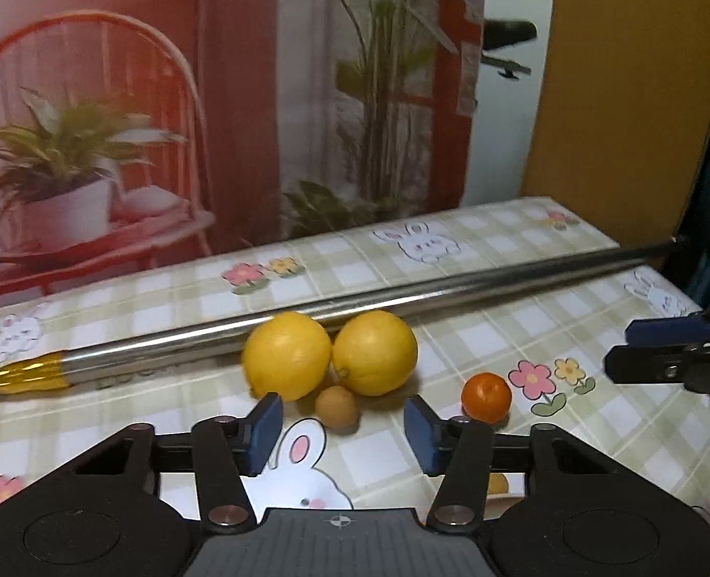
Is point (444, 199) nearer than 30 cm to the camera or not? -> No.
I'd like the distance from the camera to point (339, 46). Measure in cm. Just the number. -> 49.4
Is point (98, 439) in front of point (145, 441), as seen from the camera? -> No.
